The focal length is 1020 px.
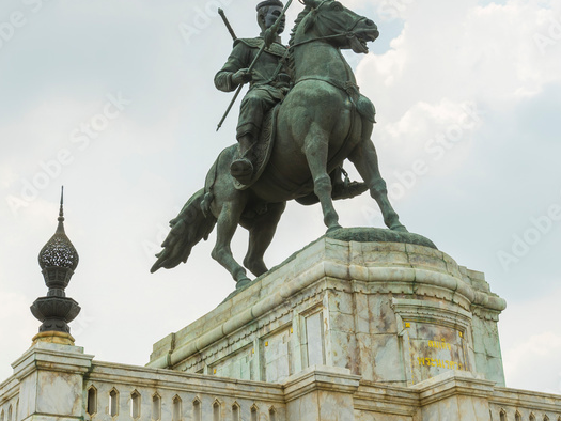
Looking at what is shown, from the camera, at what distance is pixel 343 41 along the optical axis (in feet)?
69.4

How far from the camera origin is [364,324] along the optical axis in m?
17.6

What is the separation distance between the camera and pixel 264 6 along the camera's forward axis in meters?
23.2

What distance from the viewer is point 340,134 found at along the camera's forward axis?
20.3 meters

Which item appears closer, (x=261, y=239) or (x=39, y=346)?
(x=39, y=346)

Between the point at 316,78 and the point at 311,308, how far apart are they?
16.7 ft

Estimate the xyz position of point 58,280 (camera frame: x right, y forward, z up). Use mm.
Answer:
(-3228, 14979, -1016)

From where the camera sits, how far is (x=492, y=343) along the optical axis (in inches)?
794

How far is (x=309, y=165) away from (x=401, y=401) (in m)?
6.52

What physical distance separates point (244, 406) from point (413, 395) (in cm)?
261

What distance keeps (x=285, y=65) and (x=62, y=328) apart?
937 centimetres

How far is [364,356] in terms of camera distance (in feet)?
57.1

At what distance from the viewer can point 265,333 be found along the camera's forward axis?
18998mm

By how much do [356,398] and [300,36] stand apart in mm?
9305

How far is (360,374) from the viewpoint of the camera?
17.4m

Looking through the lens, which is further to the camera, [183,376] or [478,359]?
[478,359]

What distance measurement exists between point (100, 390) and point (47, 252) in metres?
2.81

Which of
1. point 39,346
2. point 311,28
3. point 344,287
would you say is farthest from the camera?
point 311,28

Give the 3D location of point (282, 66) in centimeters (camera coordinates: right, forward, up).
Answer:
(5, 2193, 308)

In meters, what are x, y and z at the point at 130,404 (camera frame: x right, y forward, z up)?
(-1.91, 13.21, -2.48)

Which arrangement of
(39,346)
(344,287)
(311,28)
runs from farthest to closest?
(311,28), (344,287), (39,346)

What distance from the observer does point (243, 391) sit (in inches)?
552

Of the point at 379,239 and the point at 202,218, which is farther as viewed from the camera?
the point at 202,218
